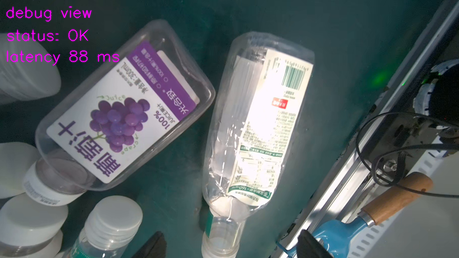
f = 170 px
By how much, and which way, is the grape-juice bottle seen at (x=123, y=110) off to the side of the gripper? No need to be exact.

Probably 76 mm to the left.

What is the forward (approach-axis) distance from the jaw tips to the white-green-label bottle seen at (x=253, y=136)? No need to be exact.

It's 54 mm.

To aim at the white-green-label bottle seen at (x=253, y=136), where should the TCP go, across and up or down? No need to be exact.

I'd say 19 mm to the right and 31 mm up.

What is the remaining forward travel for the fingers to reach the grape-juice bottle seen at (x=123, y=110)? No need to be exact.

Something like 56 mm.

